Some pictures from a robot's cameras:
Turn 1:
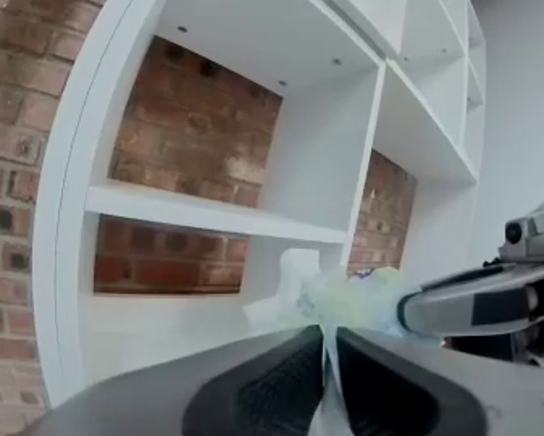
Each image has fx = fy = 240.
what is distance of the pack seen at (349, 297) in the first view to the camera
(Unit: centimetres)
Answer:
13.0 cm.
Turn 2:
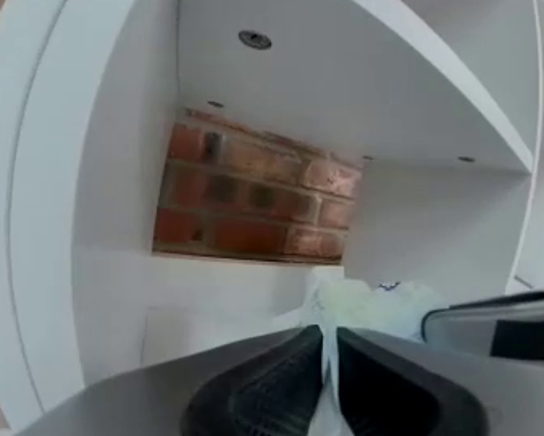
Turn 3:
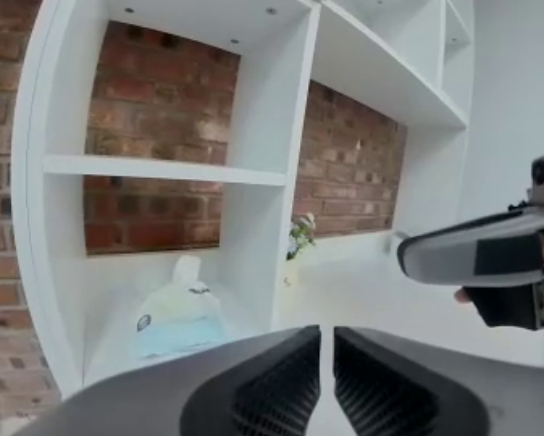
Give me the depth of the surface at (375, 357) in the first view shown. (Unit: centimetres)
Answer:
7.6 cm.
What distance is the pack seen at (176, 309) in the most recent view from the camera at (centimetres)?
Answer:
30.7 cm.
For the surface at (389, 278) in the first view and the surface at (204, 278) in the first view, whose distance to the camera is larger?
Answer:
The surface at (204, 278) in the first view.
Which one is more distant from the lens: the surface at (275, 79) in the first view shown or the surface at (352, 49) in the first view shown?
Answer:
The surface at (275, 79) in the first view shown.
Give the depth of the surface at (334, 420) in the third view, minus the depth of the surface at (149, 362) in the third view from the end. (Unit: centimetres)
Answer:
-9.0 cm.
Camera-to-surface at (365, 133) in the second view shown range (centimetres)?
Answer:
18.4 cm.
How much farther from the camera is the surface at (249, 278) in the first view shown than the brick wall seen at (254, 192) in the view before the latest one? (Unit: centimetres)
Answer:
7.8 cm.
